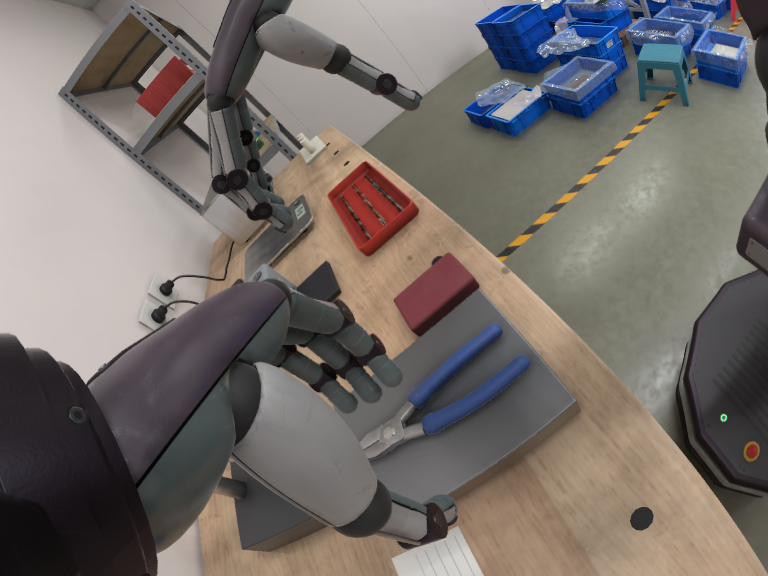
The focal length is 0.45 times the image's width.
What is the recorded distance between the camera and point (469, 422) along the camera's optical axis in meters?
0.262

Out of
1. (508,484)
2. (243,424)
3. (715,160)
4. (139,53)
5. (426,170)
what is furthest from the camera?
(426,170)

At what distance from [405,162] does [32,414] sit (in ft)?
8.694

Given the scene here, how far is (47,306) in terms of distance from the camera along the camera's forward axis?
0.431 metres

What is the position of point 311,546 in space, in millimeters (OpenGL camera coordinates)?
(-81, -290, -308)

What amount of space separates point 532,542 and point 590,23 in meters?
2.905

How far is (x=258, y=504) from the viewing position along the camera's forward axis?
32.7 cm

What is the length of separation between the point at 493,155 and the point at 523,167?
0.271 m

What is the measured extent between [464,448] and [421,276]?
0.211m

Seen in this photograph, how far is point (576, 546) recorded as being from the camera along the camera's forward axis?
0.180 meters

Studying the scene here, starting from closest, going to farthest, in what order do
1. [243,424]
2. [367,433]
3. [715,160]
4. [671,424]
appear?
[243,424] → [367,433] → [671,424] → [715,160]

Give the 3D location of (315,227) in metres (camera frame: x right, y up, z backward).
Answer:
(-0.143, 0.126, -0.704)

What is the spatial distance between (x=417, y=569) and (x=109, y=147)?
1.465 meters

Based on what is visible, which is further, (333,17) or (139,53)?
(333,17)

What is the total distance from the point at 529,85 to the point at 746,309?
2209 millimetres

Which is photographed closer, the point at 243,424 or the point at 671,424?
the point at 243,424

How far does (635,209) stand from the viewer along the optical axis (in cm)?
116.7

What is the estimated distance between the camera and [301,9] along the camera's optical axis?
2.243m

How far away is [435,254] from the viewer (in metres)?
0.446

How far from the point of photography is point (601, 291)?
111.5cm

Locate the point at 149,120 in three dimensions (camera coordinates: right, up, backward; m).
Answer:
(-1.234, 0.882, -1.382)

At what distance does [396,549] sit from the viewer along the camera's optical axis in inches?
10.24
